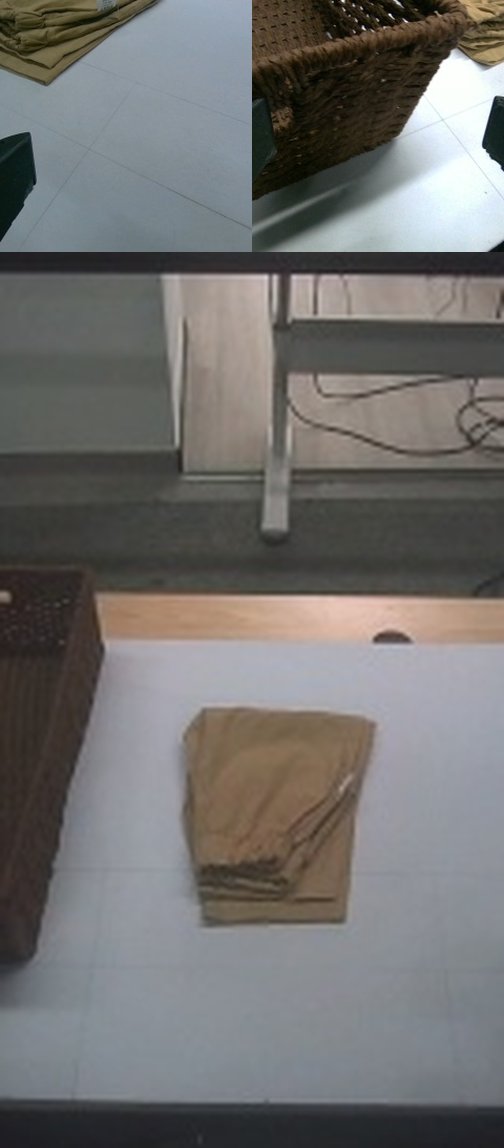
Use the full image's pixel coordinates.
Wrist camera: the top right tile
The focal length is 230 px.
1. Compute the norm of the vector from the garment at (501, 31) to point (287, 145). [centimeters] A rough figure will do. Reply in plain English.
That's roughly 30 cm.
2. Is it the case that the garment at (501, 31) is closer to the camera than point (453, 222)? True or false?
false
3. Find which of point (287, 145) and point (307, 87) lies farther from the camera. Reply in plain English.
Farther: point (287, 145)
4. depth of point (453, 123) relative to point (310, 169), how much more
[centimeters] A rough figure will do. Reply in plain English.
by 6 cm
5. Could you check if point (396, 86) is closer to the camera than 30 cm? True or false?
true
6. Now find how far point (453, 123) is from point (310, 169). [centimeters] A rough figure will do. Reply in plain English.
My estimate is 14 cm.
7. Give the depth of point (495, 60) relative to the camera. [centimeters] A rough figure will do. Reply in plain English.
Point (495, 60) sits about 29 cm away.
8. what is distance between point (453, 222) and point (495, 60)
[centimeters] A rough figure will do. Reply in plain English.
I'd say 21 cm.
